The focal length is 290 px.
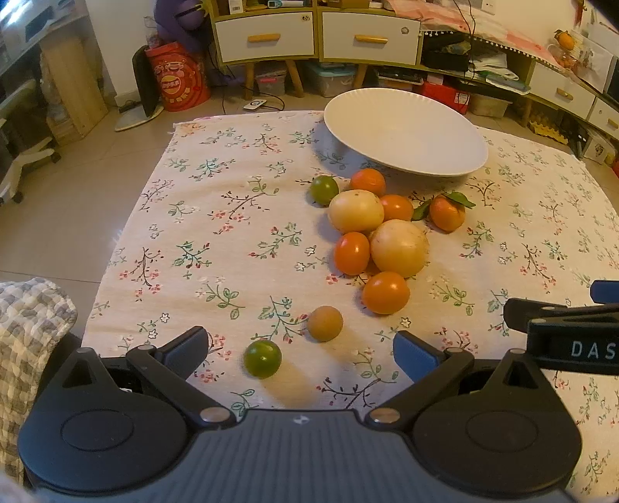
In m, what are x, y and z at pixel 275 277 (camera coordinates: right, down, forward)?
(-0.021, 0.011, 0.245)

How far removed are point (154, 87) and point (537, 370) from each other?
1.496 meters

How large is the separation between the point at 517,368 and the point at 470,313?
16.1cm

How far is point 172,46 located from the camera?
2.784ft

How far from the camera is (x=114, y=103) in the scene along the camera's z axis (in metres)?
1.281

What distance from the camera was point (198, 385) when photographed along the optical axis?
194 millimetres

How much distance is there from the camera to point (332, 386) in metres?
0.194

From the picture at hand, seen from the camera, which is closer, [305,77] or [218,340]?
[218,340]

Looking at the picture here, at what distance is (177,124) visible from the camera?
0.394 metres

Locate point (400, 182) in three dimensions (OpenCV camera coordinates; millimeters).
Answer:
(112, -92, 302)

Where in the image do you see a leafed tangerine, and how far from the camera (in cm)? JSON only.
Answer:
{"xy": [447, 213], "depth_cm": 25.1}

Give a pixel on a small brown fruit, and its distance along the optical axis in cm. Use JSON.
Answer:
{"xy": [324, 323], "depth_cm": 20.2}

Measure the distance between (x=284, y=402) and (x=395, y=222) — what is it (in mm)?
165

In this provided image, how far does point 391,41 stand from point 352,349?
3.619 feet

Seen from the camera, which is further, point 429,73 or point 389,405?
point 429,73

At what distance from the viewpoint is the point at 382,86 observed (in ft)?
3.279

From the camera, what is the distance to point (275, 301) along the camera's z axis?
233 millimetres

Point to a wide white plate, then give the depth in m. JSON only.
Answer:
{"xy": [405, 136], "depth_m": 0.350}

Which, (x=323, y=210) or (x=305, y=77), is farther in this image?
(x=305, y=77)

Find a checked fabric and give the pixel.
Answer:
(27,333)

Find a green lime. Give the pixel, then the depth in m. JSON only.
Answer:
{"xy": [324, 189], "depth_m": 0.276}

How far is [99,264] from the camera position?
0.698 meters
